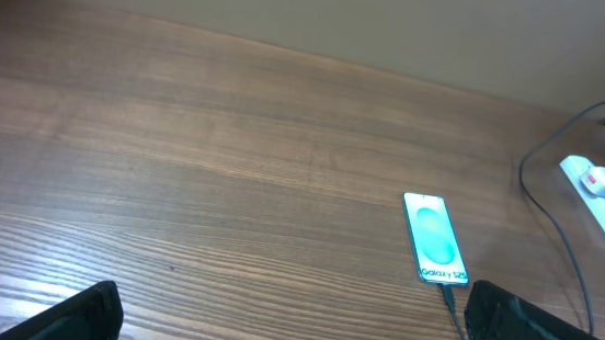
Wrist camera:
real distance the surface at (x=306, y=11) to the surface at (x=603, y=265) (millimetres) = 677
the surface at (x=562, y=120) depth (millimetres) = 829
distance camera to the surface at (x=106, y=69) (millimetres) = 602
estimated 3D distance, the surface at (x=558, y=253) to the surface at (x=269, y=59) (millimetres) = 612
